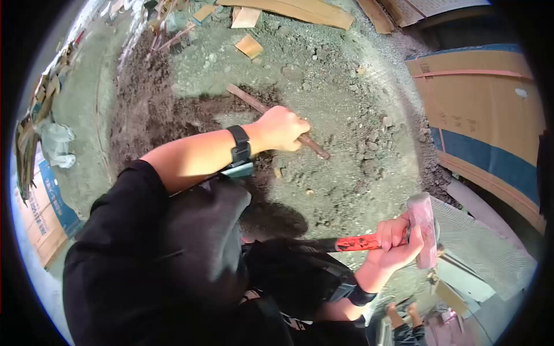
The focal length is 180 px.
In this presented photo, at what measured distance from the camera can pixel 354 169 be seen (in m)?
0.538

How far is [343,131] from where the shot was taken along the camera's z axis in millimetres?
489

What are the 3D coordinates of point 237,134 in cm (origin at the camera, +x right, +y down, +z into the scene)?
(-7.0, -6.6, 27.7)

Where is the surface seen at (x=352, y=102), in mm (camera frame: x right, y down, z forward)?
(206, -212, 451)

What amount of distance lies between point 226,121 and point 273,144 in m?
0.236

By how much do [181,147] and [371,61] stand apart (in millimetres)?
546

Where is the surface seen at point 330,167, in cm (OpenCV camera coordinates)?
(15.6, -2.6, 54.4)

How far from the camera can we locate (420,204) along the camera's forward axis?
170mm

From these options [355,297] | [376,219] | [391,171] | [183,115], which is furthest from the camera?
[376,219]

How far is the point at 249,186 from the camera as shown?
552 mm

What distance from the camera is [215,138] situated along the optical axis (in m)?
0.247

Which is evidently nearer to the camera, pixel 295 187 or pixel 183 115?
pixel 183 115

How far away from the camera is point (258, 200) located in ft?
1.939

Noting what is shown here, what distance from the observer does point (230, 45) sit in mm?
392

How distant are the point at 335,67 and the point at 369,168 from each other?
32.3 cm

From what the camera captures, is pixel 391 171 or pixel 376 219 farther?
pixel 376 219

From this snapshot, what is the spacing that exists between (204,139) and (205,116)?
0.873 ft

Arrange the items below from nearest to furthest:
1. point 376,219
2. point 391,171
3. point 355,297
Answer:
point 355,297
point 391,171
point 376,219

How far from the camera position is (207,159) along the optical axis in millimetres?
246

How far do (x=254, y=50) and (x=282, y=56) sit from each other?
0.082 meters

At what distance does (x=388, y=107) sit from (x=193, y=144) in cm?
54.2

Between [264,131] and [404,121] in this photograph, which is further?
[404,121]

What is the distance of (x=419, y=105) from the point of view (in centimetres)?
42.9
